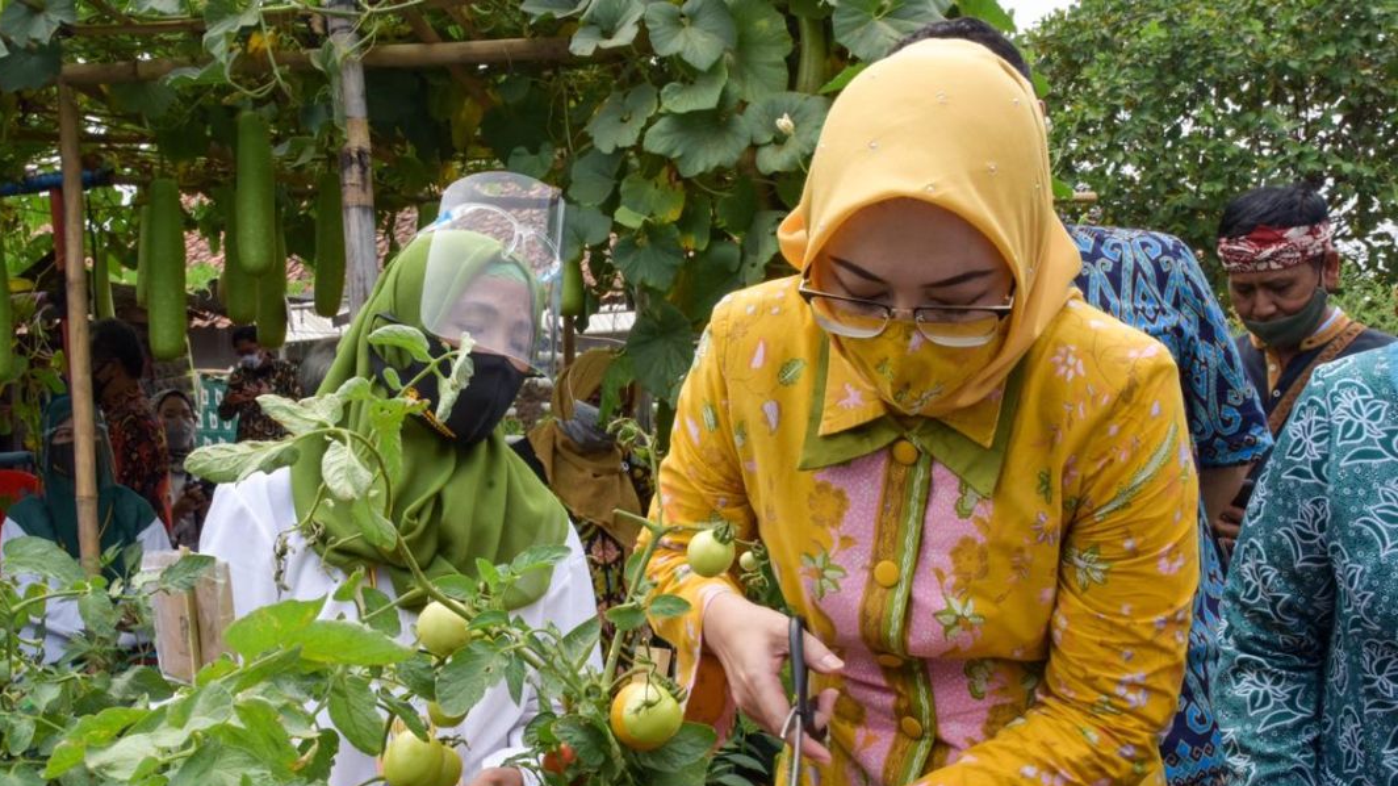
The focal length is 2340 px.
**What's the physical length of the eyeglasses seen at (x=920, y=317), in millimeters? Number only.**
138

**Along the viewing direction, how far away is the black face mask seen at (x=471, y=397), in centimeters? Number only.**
223.6

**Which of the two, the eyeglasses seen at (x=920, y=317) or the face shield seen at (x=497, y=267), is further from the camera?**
face shield

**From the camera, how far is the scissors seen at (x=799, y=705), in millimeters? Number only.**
1699

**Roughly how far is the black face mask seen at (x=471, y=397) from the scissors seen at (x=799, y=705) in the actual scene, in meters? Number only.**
0.653

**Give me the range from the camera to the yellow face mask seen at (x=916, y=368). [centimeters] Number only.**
170.3

